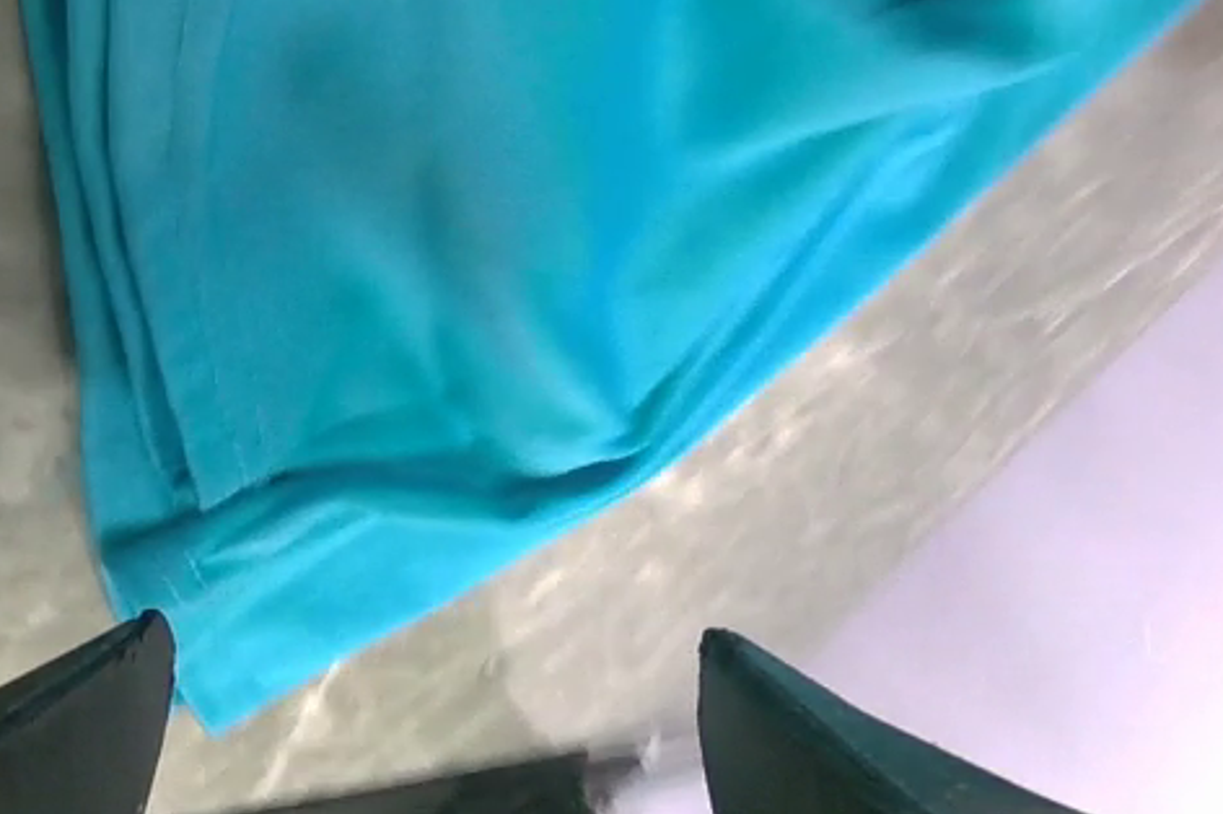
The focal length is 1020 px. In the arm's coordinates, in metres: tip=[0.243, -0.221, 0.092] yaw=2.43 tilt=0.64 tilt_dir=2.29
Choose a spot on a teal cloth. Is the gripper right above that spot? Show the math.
Teal cloth: pixel (454, 195)
Where the gripper would land: (194, 344)
Offset right in the picture ≈ 0.056 m
Offset up in the picture ≈ 0.009 m
Picture right, in the arm's axes = (cos(yaw), sin(yaw)) = (cos(2.43), sin(2.43)) = (-0.757, 0.653)
Picture up, in the arm's axes = (-sin(yaw), cos(yaw)) = (-0.653, -0.757)
Move = offset right × picture right + offset up × picture up = 0.056 × (-0.757, 0.653) + 0.009 × (-0.653, -0.757) = (-0.048, 0.030) m
New position = tip + move = (0.243, -0.221) + (-0.048, 0.030) = (0.195, -0.191) m
Length of the move = √((-0.048)² + 0.030²) = 0.057 m
Lined up (within 0.02 m)? 0.057 ≥ 0.02, so no
